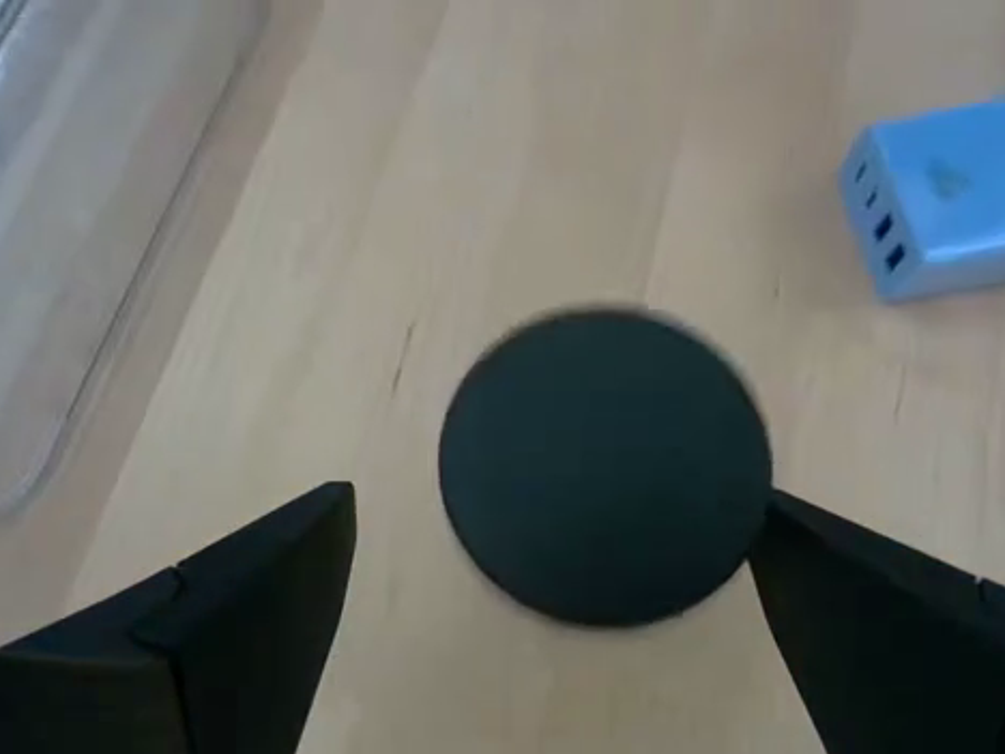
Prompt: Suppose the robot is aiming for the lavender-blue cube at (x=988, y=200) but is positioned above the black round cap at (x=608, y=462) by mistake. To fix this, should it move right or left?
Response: right

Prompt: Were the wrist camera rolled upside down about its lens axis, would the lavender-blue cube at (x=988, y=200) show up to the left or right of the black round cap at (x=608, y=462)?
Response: left

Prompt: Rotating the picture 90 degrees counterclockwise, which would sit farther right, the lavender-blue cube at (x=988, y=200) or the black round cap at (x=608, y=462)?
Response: the black round cap

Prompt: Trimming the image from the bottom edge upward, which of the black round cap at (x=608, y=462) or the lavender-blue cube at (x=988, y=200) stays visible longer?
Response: the lavender-blue cube

